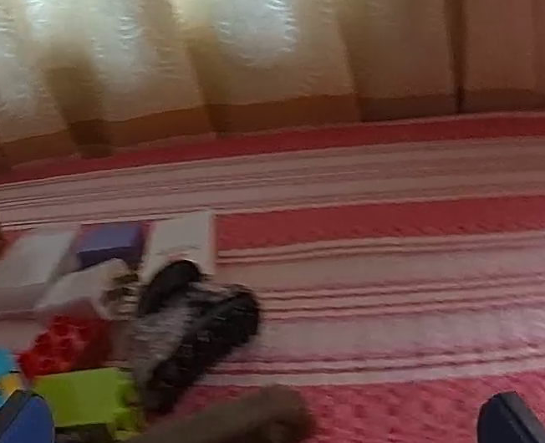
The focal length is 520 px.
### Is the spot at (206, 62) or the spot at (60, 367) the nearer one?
the spot at (60, 367)

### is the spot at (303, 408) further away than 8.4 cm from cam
yes

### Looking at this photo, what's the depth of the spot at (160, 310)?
22.7 cm

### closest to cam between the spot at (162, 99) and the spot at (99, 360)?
the spot at (99, 360)

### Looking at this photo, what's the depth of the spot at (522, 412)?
8.8 cm

